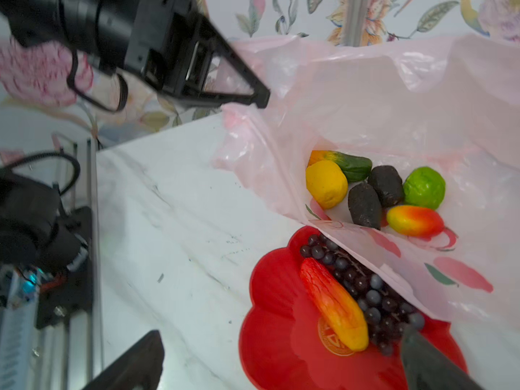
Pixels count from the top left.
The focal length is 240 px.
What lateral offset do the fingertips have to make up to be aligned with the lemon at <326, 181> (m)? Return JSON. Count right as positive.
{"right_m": 0.071}
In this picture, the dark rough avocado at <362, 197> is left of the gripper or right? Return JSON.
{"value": "right"}
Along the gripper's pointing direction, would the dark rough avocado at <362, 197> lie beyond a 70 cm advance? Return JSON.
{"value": false}
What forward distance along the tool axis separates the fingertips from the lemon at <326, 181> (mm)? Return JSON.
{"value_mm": 312}
